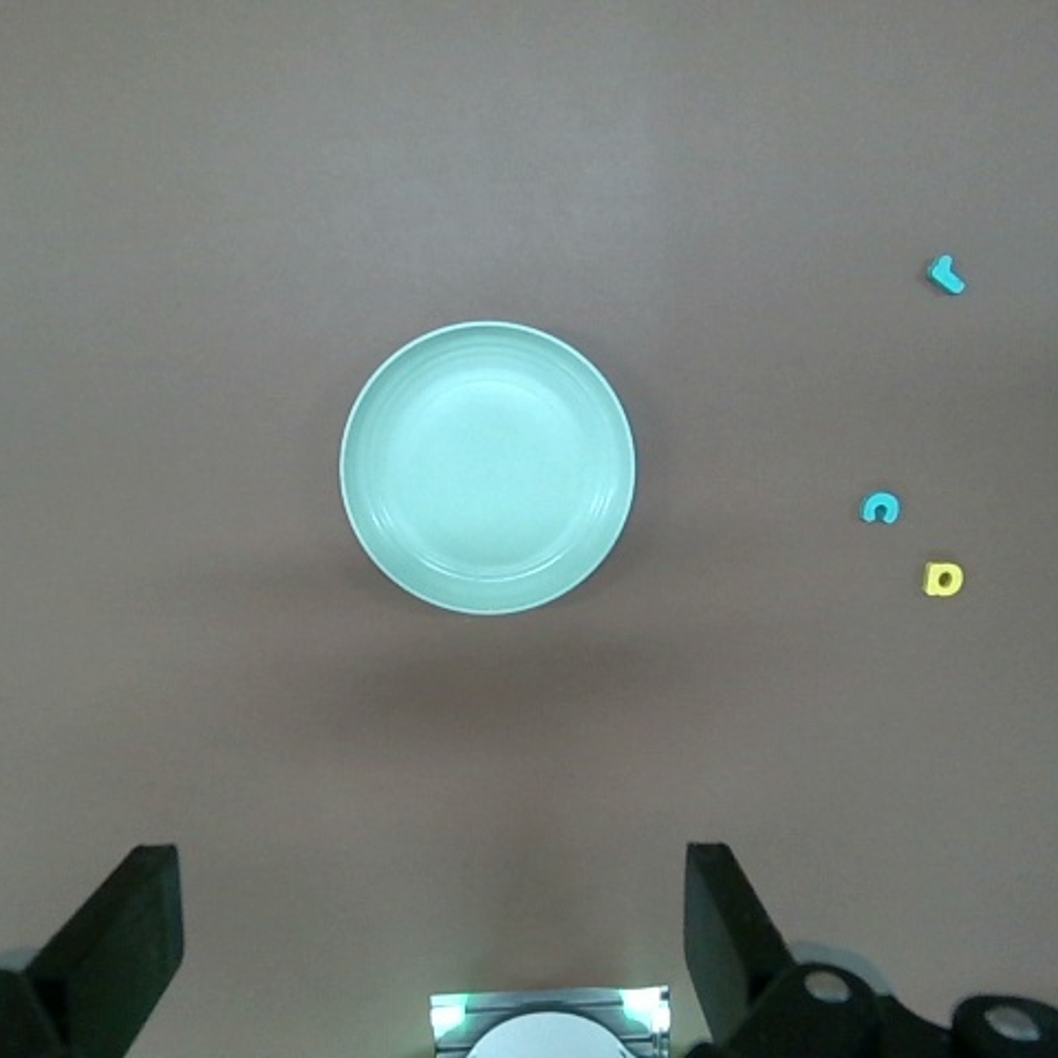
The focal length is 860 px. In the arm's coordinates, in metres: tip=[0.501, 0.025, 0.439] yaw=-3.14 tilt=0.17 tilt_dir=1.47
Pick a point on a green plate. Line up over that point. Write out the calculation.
Green plate: pixel (490, 446)
Where the gripper would land: (484, 468)
Offset right in the picture ≈ 0.004 m
Offset up in the picture ≈ 0.015 m
Picture right, in the arm's axes = (cos(yaw), sin(yaw)) = (cos(-3.14), sin(-3.14)) = (-1.000, -0.002)
Picture up, in the arm's axes = (-sin(yaw), cos(yaw)) = (0.002, -1.000)
Move = offset right * picture right + offset up * picture up = 0.004 * (-1.000, -0.002) + 0.015 * (0.002, -1.000) = (-0.004, -0.015) m
Goal = tip + move = (0.501, 0.025) + (-0.004, -0.015) = (0.497, 0.010) m
Distance to move = sqrt((-0.004)^2 + (-0.015)^2) = 0.016 m
Lined up to begin with (within 0.02 m)? 0.016 < 0.02, so yes
